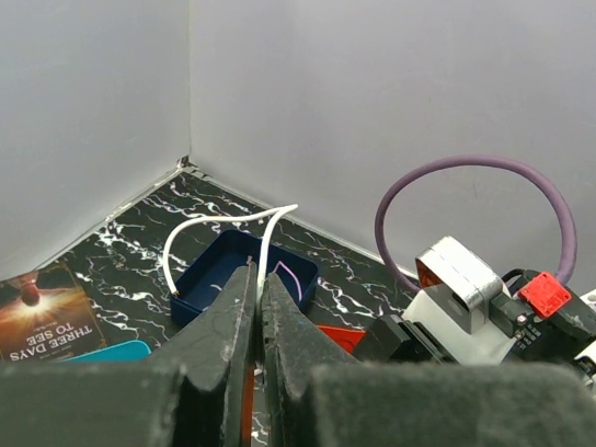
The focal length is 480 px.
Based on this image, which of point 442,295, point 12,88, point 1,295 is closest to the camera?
point 442,295

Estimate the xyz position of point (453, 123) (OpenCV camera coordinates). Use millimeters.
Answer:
(234, -153, 737)

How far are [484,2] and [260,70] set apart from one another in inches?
15.36

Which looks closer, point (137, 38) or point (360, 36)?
point (360, 36)

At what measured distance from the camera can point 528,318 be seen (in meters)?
0.25

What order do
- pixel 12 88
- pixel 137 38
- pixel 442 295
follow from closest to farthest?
1. pixel 442 295
2. pixel 12 88
3. pixel 137 38

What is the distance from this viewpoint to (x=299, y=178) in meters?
0.95

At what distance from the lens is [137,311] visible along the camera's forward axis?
0.74 metres

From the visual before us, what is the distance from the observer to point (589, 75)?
61.9 cm

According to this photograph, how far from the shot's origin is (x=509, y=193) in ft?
2.46

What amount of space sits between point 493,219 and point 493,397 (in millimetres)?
813

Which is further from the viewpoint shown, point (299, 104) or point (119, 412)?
point (299, 104)

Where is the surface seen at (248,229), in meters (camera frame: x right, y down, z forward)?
(-0.098, 0.011, 0.916)

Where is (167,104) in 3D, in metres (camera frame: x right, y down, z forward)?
(-0.266, -0.241, 0.942)

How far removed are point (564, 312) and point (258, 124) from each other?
0.73 metres

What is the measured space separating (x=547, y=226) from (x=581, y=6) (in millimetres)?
313

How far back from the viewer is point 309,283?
2.654ft

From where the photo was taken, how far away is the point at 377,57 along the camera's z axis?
741mm

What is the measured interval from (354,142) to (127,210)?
45.6 cm

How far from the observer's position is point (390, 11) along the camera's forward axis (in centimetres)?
69.6

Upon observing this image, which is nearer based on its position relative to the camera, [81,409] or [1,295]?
[81,409]

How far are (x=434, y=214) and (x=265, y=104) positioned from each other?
0.37 meters

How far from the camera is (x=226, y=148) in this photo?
1.01 meters
